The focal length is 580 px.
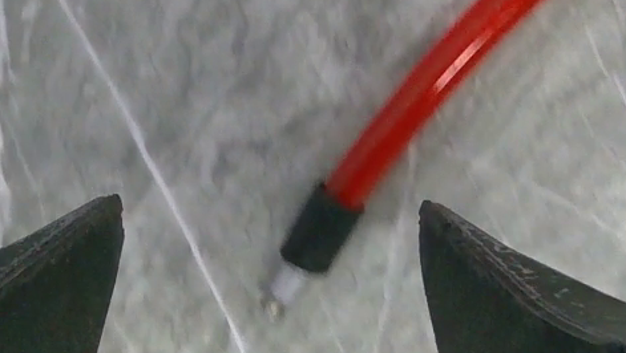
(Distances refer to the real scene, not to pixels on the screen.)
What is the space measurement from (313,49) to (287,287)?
0.08m

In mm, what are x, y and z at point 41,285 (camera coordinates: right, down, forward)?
(-47, 19, 100)

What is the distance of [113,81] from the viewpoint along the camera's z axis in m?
0.19

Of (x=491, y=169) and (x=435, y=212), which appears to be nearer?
(x=435, y=212)

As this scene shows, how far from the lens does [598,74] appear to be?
163mm

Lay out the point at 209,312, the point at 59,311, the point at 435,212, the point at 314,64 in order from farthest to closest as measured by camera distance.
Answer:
the point at 209,312, the point at 314,64, the point at 435,212, the point at 59,311

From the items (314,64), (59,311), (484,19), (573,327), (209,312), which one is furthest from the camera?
(209,312)

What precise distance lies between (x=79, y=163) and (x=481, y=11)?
5.60 inches

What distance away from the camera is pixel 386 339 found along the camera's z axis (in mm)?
194

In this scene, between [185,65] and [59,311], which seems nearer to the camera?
[59,311]

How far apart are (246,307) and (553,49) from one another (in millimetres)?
128

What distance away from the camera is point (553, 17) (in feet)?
0.53

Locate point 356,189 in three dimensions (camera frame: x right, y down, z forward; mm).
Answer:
(13, 4, 172)

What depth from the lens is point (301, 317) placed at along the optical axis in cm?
19.8

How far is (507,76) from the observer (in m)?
0.17

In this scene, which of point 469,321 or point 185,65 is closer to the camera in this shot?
point 469,321

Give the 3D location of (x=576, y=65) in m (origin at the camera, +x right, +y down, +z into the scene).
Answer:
(0.075, -0.032, 0.164)

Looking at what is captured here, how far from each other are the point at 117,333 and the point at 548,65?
0.17m

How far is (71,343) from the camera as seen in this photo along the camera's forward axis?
114mm

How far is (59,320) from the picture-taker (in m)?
0.11

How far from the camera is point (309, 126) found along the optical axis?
0.18m

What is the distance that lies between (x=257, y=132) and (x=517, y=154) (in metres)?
0.08

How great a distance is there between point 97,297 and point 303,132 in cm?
8.2
